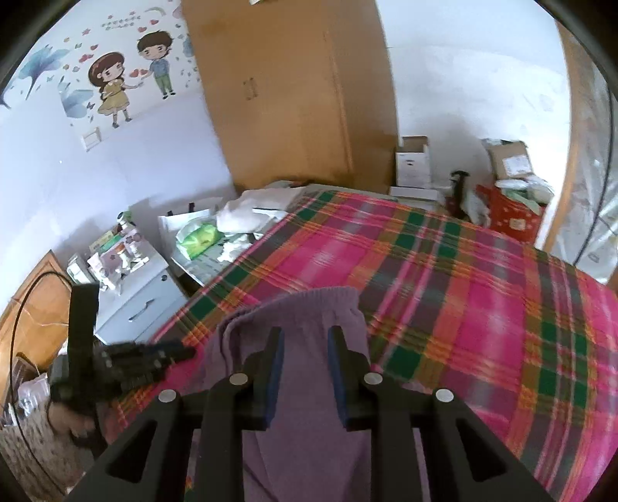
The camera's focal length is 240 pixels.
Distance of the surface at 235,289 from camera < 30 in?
Yes
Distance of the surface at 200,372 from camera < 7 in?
No
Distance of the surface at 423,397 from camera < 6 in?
Yes
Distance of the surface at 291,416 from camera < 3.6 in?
No
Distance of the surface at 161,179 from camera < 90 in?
Yes
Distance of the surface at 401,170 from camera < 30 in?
No
